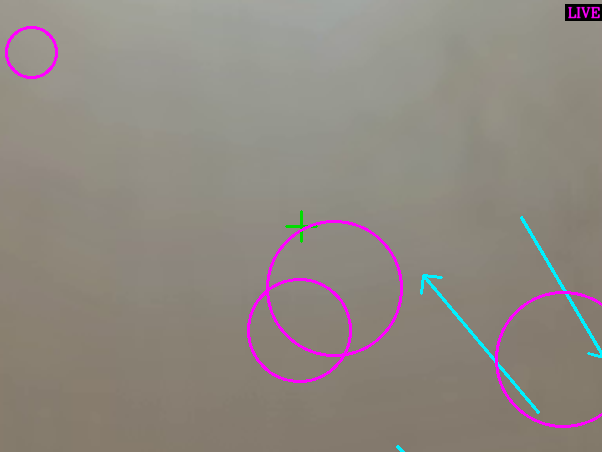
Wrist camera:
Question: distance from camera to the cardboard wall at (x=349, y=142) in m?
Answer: 0.684

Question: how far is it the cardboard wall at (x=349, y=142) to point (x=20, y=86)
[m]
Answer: 0.227

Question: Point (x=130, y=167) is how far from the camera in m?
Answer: 0.682

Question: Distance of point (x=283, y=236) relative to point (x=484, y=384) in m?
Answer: 0.161

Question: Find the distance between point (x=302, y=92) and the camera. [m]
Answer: 0.689

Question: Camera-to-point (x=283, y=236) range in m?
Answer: 0.675

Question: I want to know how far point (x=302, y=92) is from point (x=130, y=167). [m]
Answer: 0.126

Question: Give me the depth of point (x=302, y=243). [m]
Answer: 0.675

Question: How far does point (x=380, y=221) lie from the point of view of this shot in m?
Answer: 0.677

